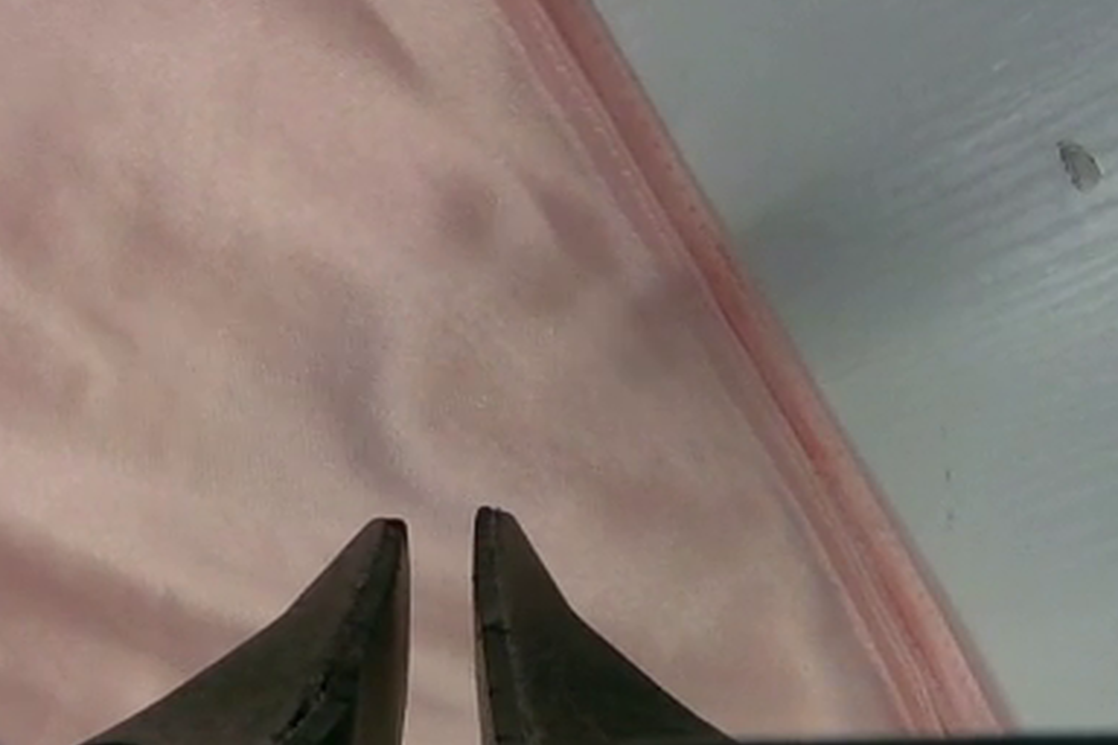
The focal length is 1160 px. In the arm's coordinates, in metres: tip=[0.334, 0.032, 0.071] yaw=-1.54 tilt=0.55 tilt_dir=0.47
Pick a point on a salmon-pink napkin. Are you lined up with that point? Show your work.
Salmon-pink napkin: pixel (161, 187)
Going straight down, the gripper lands at: (524, 398)
Gap right in the picture ~ -0.062 m
Gap up in the picture ~ 0.034 m
Picture right, in the arm's axes = (cos(yaw), sin(yaw)) = (cos(-1.54), sin(-1.54)) = (0.031, -1.000)
Picture up, in the arm's axes = (-sin(yaw), cos(yaw)) = (1.000, 0.031)
Move = gap right * picture right + gap up * picture up = -0.062 * (0.031, -1.000) + 0.034 * (1.000, 0.031) = (0.032, 0.063) m
New position = tip + move = (0.334, 0.032) + (0.032, 0.063) = (0.366, 0.095) m
Length of the move = sqrt(0.032**2 + 0.063**2) = 0.071 m
Lined up (within 0.02 m)? 0.071 >= 0.02, so no
